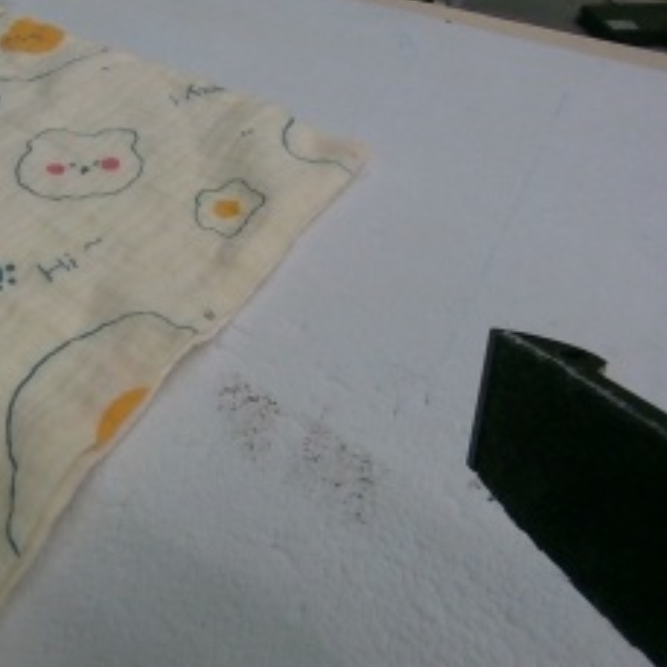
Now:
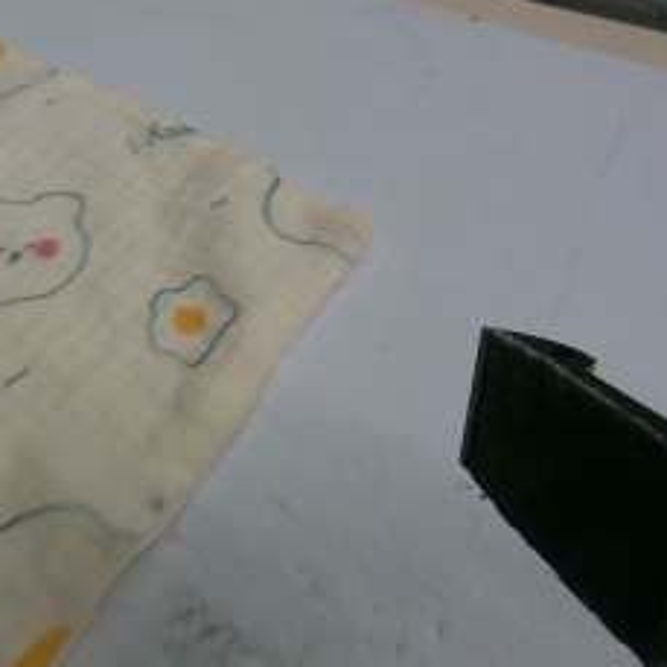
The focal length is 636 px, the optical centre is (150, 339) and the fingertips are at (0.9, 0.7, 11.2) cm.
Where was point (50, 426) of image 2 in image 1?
[122, 272]
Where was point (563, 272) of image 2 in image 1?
[519, 188]
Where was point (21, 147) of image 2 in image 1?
[84, 98]
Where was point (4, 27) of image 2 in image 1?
[66, 19]
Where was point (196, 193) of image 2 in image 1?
[228, 128]
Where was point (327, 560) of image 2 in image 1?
[340, 359]
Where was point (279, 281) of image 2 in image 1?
[296, 181]
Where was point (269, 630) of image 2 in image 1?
[297, 399]
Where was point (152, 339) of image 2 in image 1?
[198, 220]
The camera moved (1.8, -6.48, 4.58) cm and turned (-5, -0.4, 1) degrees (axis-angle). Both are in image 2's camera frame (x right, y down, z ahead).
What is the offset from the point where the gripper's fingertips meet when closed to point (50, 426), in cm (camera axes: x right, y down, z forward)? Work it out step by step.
Match in image 1: (122, 272)
Lens distortion: small
Corrected for the turn = (122, 272) rotated by (5, 0.4, -1) degrees = (124, 216)
Parallax in y = 216 - 426 = -210 px
Pixels from centre = 216 - 339 = -123 px
Depth = (focal length × move down - pixels from centre × move ahead) / parallax = (636 × (-6.48) - (-123) × 4.58) / (-210) = (-4121.28 - (-563.34)) / (-210) = -3557.94 / (-210) = 16.9 cm
Right of the camera = (x - centre x) × depth / focal length = (50 - 150) × 16.9 / 636 = -2.7 cm
Down from the camera = (y - centre y) × depth / focal length = (426 - 339) × 16.9 / 636 = 2.3 cm
From the fingertips = (right, down, depth) - fingertips = (-2.7, 2.3, 16.9) - (0.9, 0.7, 11.2) = (-3.6, 1.6, 5.7) cm
Between the fingers? no
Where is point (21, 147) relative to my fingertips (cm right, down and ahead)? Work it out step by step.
Match in image 1: (84, 98)
Lens distortion: small
Corrected for the turn = (84, 98) rotated by (5, 0.4, -1) degrees = (81, 34)
Parallax in y = 34 - 147 = -113 px
Pixels from centre = 34 - 339 = -305 px
Depth = (focal length × move down - pixels from centre × move ahead) / parallax = (636 × (-6.48) - (-305) × 4.58) / (-113) = (-4121.28 - (-1396.9)) / (-113) = -2724.38 / (-113) = 24.1 cm
Right of the camera = (x - centre x) × depth / focal length = (21 - 150) × 24.1 / 636 = -4.9 cm
Down from the camera = (y - centre y) × depth / focal length = (147 - 339) × 24.1 / 636 = -7.3 cm
From the fingertips = (right, down, depth) - fingertips = (-4.9, -7.3, 24.1) - (0.9, 0.7, 11.2) = (-5.8, -8.0, 12.9) cm
Between the fingers? no
